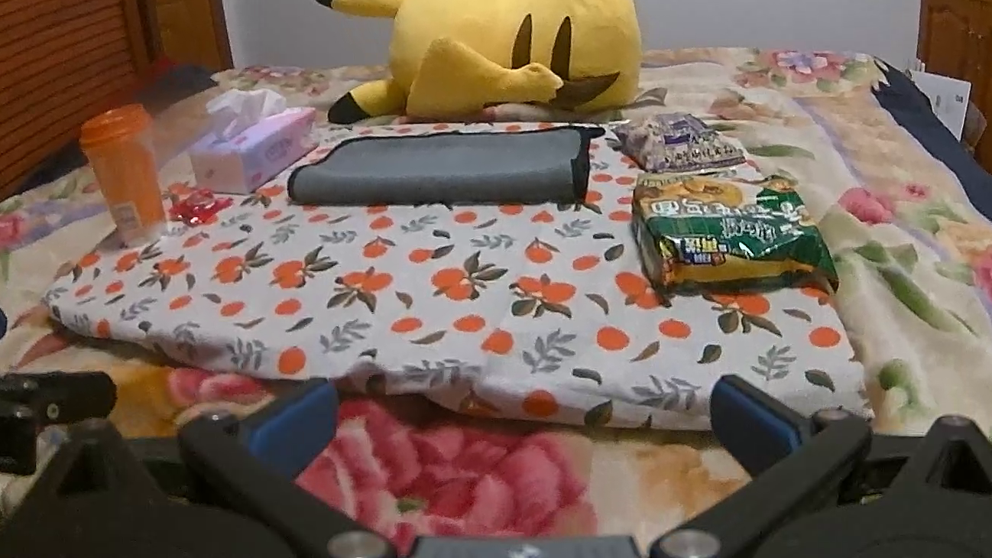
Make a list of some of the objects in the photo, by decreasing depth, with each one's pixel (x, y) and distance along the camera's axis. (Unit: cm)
clear plastic snack bag: [675, 142]; 59.1 cm
pink tissue box: [243, 162]; 57.8 cm
red candy wrapper: [201, 207]; 54.7 cm
gray folded mat: [550, 165]; 54.1 cm
orange plastic cup: [117, 144]; 43.9 cm
green snack bag: [732, 231]; 39.5 cm

